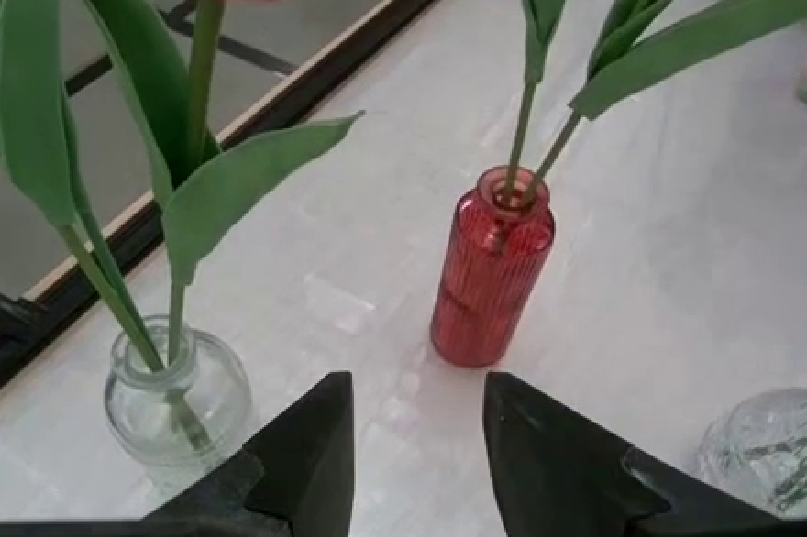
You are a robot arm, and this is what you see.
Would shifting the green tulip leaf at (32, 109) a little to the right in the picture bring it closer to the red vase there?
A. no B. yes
B. yes
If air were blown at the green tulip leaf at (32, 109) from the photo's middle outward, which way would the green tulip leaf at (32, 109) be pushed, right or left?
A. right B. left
B. left
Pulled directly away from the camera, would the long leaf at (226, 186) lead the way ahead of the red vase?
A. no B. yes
A. no
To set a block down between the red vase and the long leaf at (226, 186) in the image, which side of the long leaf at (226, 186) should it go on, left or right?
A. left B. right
B. right
